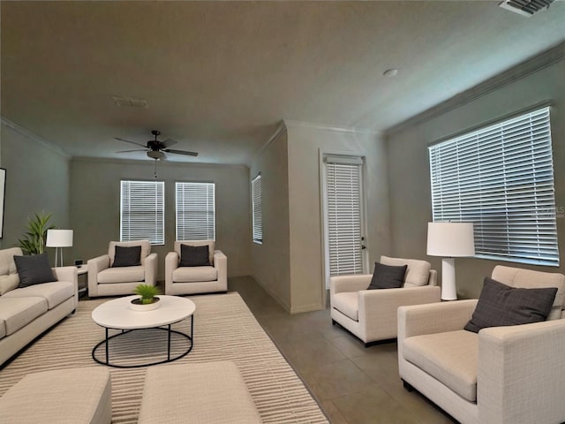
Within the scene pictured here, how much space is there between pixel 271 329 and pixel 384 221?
2480 mm

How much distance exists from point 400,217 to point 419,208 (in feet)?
1.34

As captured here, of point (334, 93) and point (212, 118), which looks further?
point (212, 118)

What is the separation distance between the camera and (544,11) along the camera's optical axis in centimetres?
208

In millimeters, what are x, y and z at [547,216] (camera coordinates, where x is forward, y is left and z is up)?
(2611, -2432, -45)

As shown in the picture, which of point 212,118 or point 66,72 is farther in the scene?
point 212,118

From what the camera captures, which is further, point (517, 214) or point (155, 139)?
point (155, 139)

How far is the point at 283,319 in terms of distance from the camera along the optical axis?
148 inches

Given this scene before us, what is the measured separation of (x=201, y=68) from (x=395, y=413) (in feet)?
10.5

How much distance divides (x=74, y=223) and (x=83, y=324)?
341cm

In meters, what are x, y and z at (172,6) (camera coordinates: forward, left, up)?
(1.94, 0.75, 1.40)

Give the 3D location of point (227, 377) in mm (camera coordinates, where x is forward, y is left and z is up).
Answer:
(1591, 308, -924)

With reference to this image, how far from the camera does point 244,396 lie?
4.70ft

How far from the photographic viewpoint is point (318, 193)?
420 centimetres

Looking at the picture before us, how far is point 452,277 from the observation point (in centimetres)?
268

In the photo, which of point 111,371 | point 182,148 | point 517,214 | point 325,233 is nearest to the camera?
point 111,371

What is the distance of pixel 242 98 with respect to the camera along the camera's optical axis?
339cm

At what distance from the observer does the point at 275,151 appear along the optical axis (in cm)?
471

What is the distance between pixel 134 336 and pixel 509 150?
444cm

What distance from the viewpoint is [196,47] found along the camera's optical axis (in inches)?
94.1

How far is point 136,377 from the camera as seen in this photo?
2307mm

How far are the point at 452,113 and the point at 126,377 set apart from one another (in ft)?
14.5

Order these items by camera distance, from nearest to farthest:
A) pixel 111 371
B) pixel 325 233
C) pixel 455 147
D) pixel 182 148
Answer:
pixel 111 371 < pixel 455 147 < pixel 325 233 < pixel 182 148
